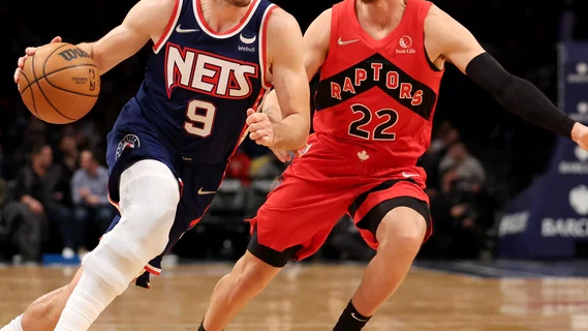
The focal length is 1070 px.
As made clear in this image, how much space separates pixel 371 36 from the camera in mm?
5393

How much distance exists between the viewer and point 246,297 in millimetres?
5086

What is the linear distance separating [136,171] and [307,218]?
1015 millimetres

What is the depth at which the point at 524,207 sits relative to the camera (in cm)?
1581

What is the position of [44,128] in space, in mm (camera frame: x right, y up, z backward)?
(-4000, 589, -17092)

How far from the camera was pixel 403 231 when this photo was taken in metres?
4.97

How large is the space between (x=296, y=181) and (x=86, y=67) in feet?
3.99

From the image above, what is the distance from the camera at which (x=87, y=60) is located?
187 inches

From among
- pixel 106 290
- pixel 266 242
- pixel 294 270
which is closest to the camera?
pixel 106 290

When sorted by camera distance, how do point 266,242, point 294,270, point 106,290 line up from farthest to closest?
point 294,270 > point 266,242 > point 106,290

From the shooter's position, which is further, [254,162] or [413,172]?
[254,162]

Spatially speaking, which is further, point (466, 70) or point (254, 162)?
point (254, 162)

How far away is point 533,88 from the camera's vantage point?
4970mm

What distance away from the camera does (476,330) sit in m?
7.53

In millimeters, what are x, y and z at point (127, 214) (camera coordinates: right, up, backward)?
(-686, -202, -4397)

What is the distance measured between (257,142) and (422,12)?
1.40 metres

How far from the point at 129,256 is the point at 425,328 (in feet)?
12.6

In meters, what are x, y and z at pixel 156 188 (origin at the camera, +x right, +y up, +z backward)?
(-0.57, -0.10, -4.44)

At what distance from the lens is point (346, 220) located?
1592cm

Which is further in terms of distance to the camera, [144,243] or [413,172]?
[413,172]

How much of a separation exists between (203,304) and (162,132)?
197 inches

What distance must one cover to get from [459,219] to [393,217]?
1129 cm

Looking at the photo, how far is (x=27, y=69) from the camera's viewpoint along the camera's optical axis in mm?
4745
